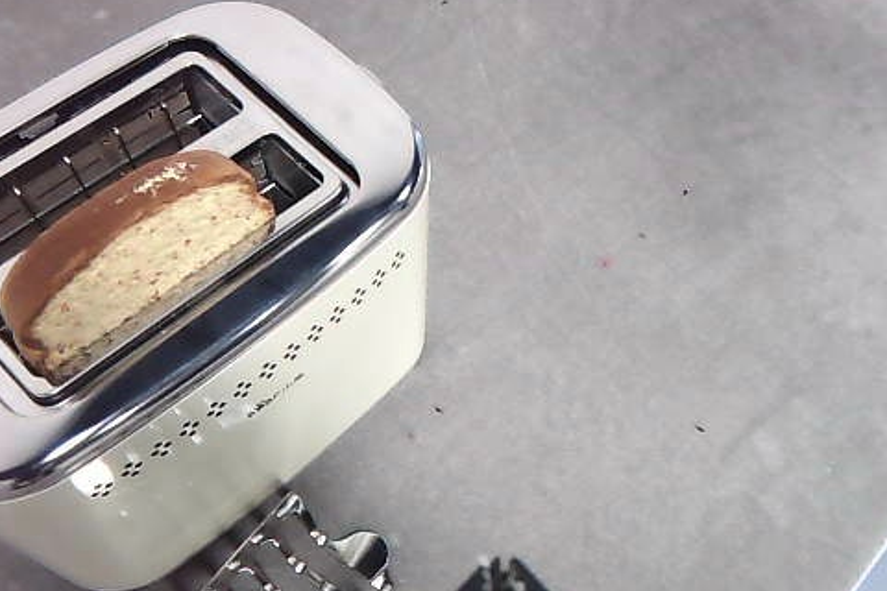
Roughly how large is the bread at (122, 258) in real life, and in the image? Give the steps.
True size ≈ 10.0 cm
Edges: (14, 336), (245, 170)
Size in pixels = √((245 − 14)² + (336 − 170)²) = 284 px
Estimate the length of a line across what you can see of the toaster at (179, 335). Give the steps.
True size ≈ 22.1 cm
Edges: (33, 92), (274, 493)
Size in pixels = √((274 − 33)² + (493 − 92)²) = 468 px
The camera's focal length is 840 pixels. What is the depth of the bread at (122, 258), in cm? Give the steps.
Distance = focal length × true size / size in pixels = 840 × 10.0 / 284 = 29.6 cm
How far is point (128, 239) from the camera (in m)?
0.290
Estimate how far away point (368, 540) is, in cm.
48.6
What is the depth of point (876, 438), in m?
0.541
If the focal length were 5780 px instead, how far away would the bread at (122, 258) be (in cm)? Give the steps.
Distance = focal length × true size / size in pixels = 5780 × 10.0 / 284 = 203.5 cm
